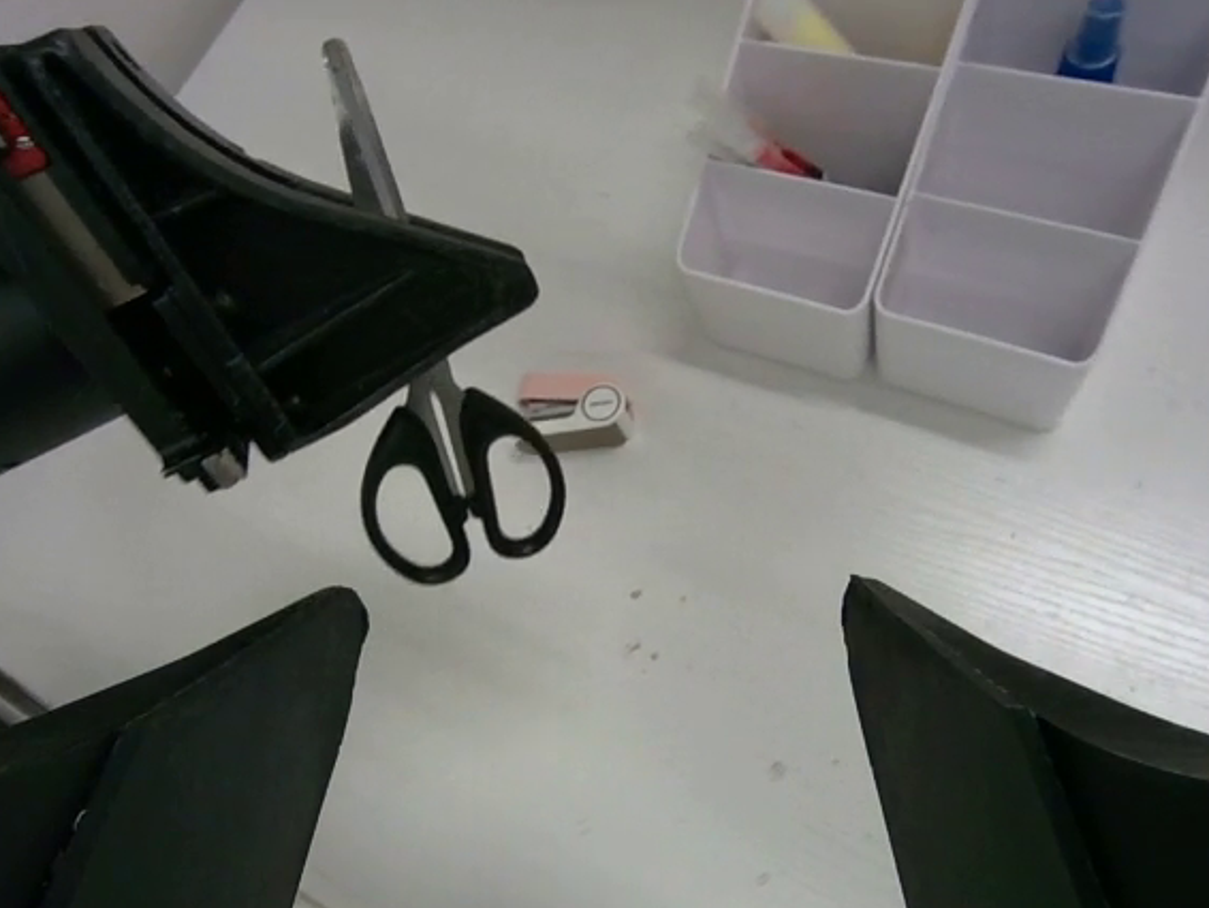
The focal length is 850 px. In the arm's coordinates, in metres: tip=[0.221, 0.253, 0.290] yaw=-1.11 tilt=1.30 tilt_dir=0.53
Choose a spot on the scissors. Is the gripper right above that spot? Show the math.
Scissors: at (451, 468)
Where the gripper would land: (775, 764)
Gap right in the picture ≈ -0.071 m
Gap up in the picture ≈ 0.070 m
Picture right, in the arm's axes = (cos(yaw), sin(yaw)) = (cos(-1.11), sin(-1.11)) = (0.445, -0.896)
Picture up, in the arm's axes = (-sin(yaw), cos(yaw)) = (0.896, 0.445)
Move = gap right * picture right + gap up * picture up = -0.071 * (0.445, -0.896) + 0.070 * (0.896, 0.445) = (0.031, 0.095) m
New position = tip + move = (0.221, 0.253) + (0.031, 0.095) = (0.252, 0.348) m
Distance to move = sqrt(0.031^2 + 0.095^2) = 0.100 m
Lined up (within 0.02 m)? 0.100 >= 0.02, so no
